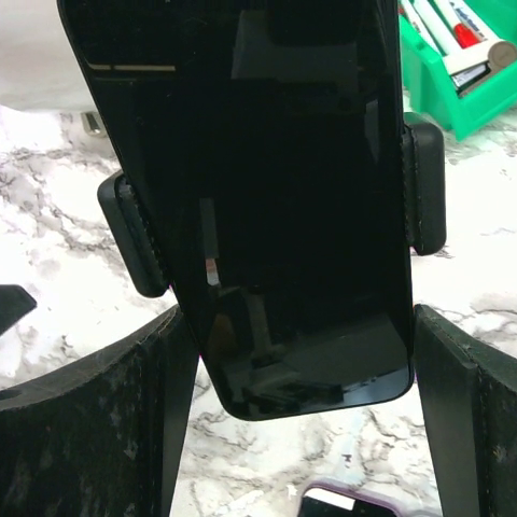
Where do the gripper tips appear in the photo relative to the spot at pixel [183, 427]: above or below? Above
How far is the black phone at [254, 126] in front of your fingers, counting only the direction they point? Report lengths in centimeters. Around 0.8 centimeters
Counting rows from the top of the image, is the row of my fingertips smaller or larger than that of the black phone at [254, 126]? Larger
